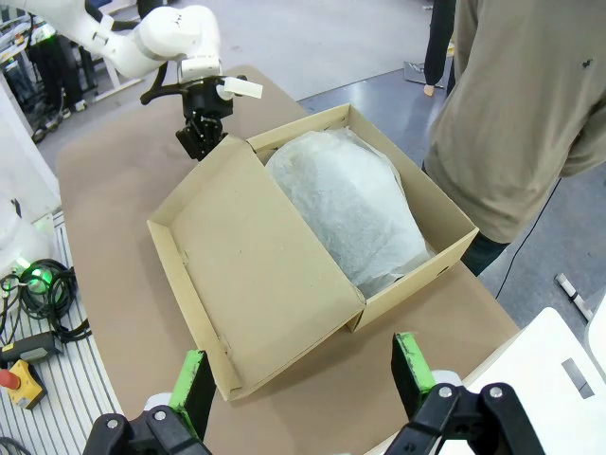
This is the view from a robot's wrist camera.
1. How far does the camera sit from the box located at (418, 274)? Use centimetres.
39.8 cm
2. distance from the box located at (418, 274) to point (376, 402)? Use centimetres.
18.0 cm
3. Determine whether point (520, 79) or point (151, 245) is closer to the camera.
Point (520, 79)
4. Is point (44, 416) nearer to the camera than point (61, 47), or the other way round?
Point (44, 416)
5. camera to point (91, 157) distance pls
Use centimetres.
79.8 cm
6. Find the depth of point (376, 402). Use centimetres.
41.8 cm
7. Compute the depth of point (535, 232) in camera coordinates. Use centimetres.
127.1 cm
8. Distance of point (535, 232) relative to point (91, 157)? Use centimetres.
167.7 cm
